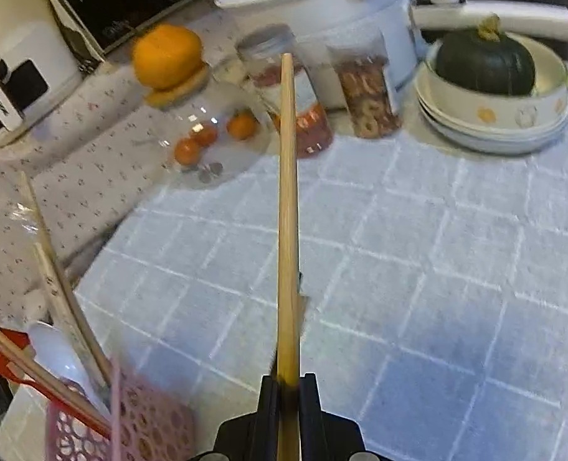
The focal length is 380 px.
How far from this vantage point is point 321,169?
411 millimetres

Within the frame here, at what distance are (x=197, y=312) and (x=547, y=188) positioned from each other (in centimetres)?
35.1

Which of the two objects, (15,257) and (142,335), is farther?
(15,257)

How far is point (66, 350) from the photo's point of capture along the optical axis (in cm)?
21.6

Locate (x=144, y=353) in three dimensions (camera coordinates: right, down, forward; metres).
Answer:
(-0.137, 0.116, 0.343)

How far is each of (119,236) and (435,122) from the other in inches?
15.99

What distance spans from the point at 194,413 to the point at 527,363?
26.5 cm

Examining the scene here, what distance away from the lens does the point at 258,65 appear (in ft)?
1.167

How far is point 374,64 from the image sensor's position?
1.160 ft

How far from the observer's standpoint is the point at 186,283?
1.246 ft

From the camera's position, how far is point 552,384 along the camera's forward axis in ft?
0.657

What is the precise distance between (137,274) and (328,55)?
31.9 centimetres

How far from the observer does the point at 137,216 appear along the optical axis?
1.614 ft

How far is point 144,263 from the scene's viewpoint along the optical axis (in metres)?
0.425

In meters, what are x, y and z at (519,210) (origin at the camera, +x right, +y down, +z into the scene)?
(0.205, -0.025, 0.293)

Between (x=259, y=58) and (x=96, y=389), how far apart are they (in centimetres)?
31.6

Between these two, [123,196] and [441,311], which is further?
[123,196]

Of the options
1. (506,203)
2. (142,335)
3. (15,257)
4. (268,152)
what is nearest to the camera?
(506,203)

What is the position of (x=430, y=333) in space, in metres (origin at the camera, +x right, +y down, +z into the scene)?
(0.108, 0.073, 0.260)

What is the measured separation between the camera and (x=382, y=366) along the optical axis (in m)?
0.258

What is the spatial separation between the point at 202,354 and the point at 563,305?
0.303 meters

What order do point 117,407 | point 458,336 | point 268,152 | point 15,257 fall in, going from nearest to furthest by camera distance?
point 117,407 → point 458,336 → point 268,152 → point 15,257
